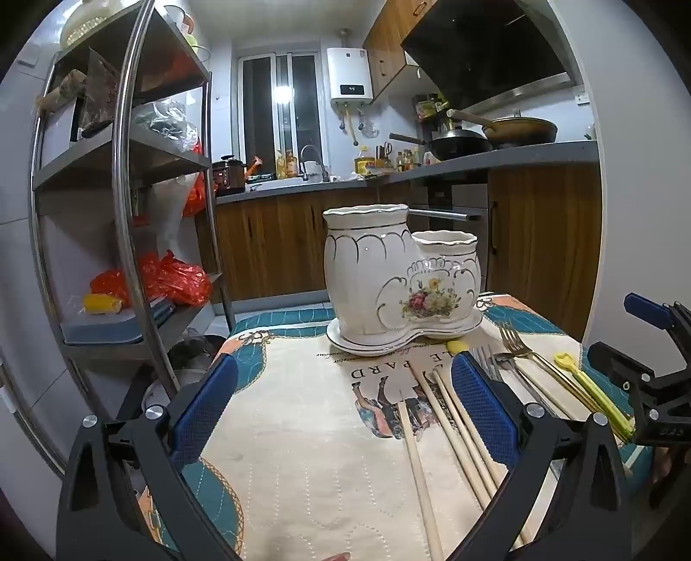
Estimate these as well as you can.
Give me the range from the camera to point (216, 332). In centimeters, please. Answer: 147.7cm
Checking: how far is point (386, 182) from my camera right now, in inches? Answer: 55.4in
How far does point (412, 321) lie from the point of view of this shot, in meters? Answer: 0.268m
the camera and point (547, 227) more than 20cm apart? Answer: yes
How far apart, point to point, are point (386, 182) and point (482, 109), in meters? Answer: 0.743m
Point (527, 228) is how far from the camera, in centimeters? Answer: 52.4cm
